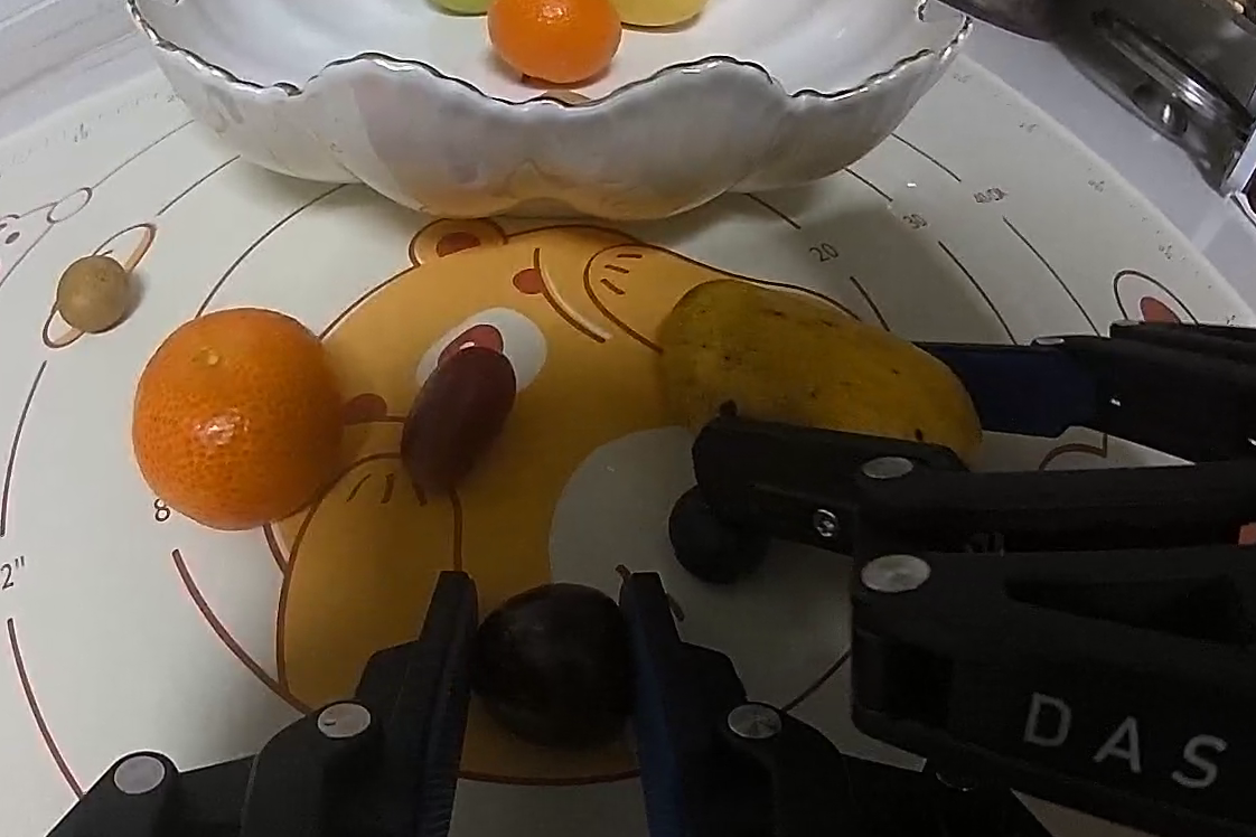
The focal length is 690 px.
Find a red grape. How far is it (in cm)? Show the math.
Location: (461, 411)
Edges: (412, 480), (501, 351)
Span in pixels = √((501 − 412)² + (480 − 351)²) = 157 px
Actual span ≈ 3.4 cm
Depth = focal length × actual span ÷ span in pixels = 690 × 3.4 ÷ 157 = 14.9 cm
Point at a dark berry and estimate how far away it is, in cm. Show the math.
Location: (711, 539)
Edges: (669, 514), (752, 572)
Span in pixels = √((752 − 669)² + (572 − 514)²) = 101 px
Actual span ≈ 2.0 cm
Depth = focal length × actual span ÷ span in pixels = 690 × 2.0 ÷ 101 = 13.7 cm
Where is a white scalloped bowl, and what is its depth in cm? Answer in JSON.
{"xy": [356, 138], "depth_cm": 13.4}
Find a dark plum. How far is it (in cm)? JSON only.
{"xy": [551, 669], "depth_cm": 10.5}
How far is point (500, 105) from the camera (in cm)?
12.2
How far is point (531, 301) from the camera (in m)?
0.18
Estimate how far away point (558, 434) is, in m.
0.16
